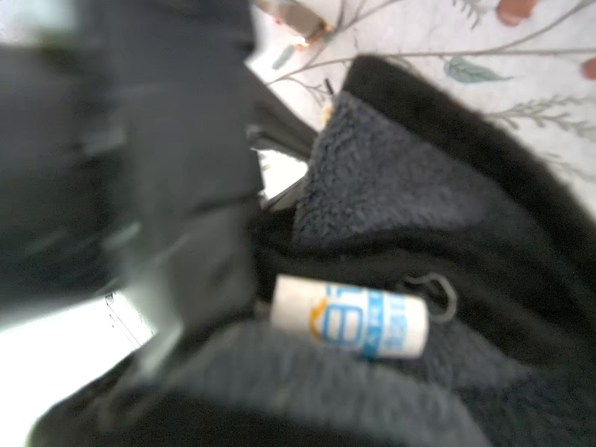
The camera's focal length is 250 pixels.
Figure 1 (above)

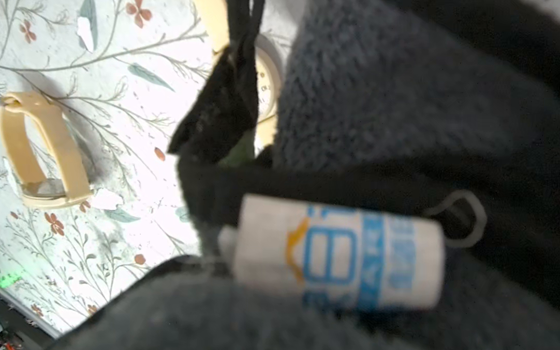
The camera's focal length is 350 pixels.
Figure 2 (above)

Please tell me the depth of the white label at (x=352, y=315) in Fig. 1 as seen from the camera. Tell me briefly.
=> The white label at (x=352, y=315) in Fig. 1 sits about 6.0 cm away.
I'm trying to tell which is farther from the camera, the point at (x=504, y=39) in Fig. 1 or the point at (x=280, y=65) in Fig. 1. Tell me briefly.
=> My answer is the point at (x=280, y=65) in Fig. 1.
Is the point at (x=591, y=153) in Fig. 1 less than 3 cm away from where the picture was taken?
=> nope
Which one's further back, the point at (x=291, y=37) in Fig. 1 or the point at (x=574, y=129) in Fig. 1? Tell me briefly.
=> The point at (x=291, y=37) in Fig. 1 sits farther back.
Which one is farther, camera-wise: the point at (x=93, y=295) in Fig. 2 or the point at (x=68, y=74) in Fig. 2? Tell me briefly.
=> My answer is the point at (x=93, y=295) in Fig. 2.
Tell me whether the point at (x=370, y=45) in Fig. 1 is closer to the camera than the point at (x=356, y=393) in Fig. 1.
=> nope
